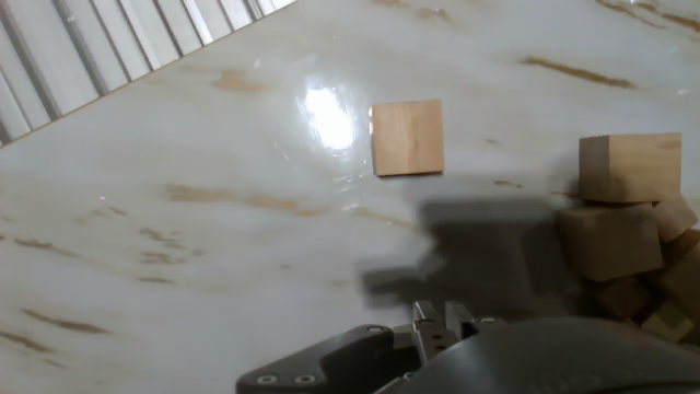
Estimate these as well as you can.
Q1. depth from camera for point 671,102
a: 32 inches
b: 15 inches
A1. b: 15 inches

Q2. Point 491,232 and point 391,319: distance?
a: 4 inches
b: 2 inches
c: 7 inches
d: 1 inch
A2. a: 4 inches

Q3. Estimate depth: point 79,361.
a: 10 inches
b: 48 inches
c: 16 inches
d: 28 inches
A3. c: 16 inches

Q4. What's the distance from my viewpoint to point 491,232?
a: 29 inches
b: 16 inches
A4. b: 16 inches

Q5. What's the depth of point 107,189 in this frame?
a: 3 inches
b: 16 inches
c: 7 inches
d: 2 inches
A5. b: 16 inches

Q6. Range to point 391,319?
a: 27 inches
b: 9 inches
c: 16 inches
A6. c: 16 inches

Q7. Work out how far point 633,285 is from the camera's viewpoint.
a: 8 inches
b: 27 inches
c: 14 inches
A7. c: 14 inches

